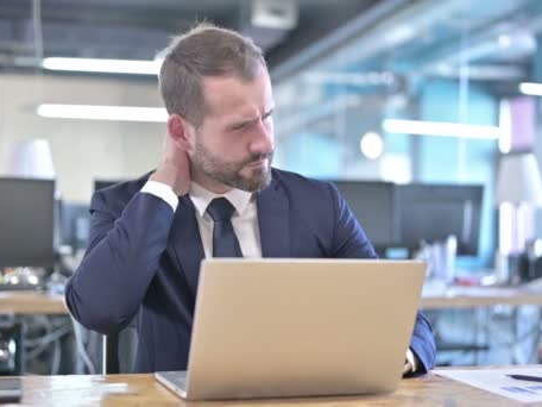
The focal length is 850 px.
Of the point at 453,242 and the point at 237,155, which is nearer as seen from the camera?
the point at 237,155

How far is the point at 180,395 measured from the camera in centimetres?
120

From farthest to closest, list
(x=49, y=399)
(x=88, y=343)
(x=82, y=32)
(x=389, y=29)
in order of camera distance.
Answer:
(x=82, y=32) > (x=389, y=29) > (x=88, y=343) > (x=49, y=399)

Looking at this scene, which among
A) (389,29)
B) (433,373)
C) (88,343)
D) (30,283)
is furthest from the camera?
(389,29)

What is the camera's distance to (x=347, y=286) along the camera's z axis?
113cm

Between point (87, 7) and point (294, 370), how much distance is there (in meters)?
8.78

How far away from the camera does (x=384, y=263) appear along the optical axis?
1.15m

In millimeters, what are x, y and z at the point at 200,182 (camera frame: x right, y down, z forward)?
(-142, -42, 1702)

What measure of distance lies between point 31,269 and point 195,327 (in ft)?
9.61

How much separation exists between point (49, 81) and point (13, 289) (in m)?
7.92

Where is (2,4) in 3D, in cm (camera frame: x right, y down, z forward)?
(-284, -211, 901)

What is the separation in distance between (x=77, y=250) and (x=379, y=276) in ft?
12.4

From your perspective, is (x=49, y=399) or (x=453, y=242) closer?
(x=49, y=399)

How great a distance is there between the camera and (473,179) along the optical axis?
6982 mm

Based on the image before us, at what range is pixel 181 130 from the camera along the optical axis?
1.64m

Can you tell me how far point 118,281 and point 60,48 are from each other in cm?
975

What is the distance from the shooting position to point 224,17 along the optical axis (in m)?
9.59

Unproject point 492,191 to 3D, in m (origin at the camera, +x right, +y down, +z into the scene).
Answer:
(1.84, -0.10, 6.99)

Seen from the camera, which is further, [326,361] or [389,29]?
[389,29]

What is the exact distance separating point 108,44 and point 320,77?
2.91 m

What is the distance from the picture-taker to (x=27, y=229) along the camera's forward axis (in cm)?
351

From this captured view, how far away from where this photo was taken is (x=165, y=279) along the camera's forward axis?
1.64 m

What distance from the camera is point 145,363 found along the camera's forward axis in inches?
65.1
